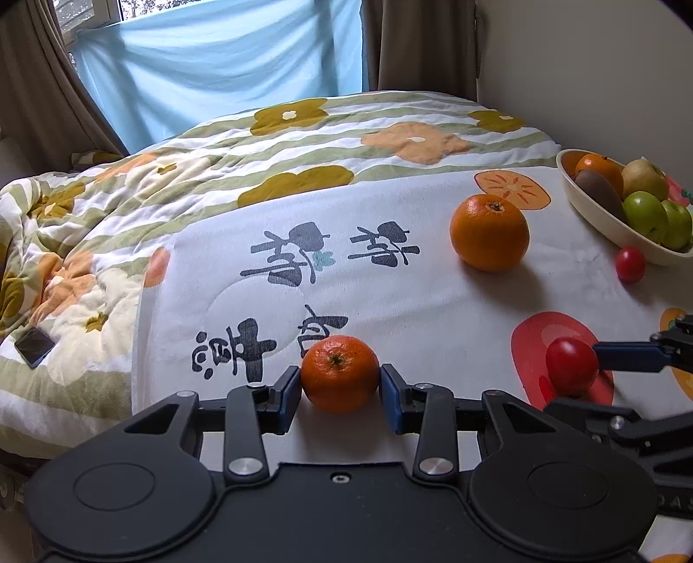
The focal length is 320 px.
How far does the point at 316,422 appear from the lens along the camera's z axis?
0.157 metres

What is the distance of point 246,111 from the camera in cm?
104.4

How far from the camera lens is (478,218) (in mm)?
194

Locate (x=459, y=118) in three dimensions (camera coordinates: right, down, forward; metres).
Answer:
(0.395, -0.608, 0.902)

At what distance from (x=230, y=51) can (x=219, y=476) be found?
5.118 ft

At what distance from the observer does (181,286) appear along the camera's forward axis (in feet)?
0.742

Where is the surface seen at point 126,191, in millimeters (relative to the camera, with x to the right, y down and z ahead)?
(-616, -314, 739)

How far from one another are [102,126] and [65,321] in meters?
1.125

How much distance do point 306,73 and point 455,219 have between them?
4.717 feet

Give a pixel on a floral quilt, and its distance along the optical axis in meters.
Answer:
[108, 208], 0.715 meters

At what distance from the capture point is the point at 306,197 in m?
0.295

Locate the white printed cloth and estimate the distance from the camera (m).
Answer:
(390,285), 0.214 m

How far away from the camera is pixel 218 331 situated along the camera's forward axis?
0.649ft

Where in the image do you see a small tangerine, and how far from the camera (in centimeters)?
(339,373), 13.5 centimeters

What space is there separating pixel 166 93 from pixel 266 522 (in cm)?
160.8

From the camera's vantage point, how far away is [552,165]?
667 millimetres

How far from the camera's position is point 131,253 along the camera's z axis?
59.8cm

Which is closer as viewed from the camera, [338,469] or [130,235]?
[338,469]

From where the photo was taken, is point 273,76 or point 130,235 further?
point 273,76

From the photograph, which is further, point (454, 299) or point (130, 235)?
point (130, 235)

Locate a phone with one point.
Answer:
[34,346]
